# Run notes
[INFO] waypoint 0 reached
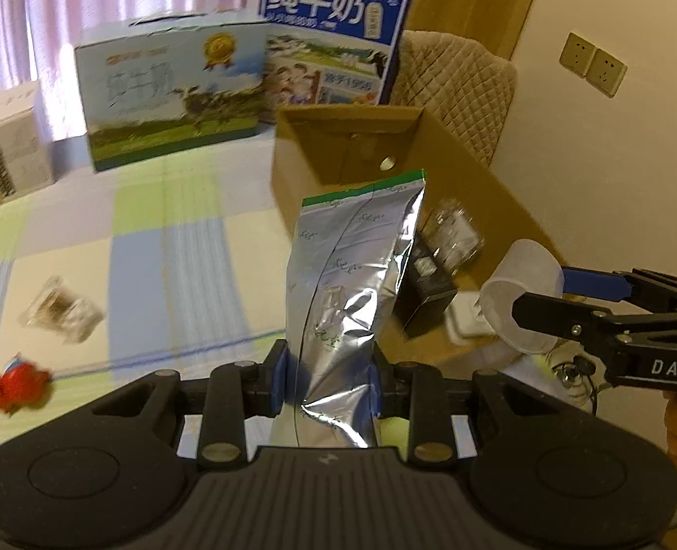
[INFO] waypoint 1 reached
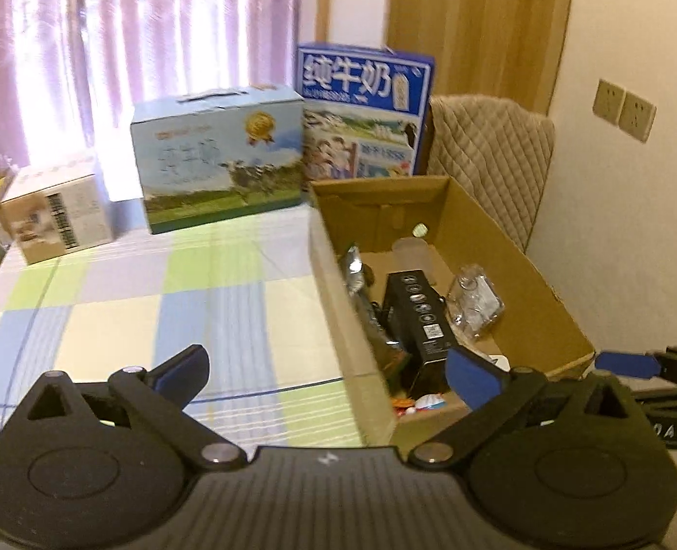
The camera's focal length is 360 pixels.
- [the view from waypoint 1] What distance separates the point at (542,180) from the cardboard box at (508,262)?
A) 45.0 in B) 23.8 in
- B
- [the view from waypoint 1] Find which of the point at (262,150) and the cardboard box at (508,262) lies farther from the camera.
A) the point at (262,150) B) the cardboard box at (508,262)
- A
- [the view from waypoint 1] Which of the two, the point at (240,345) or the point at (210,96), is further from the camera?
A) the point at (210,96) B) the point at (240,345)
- A
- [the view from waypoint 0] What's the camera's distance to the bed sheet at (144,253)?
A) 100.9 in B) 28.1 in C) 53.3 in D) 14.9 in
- D
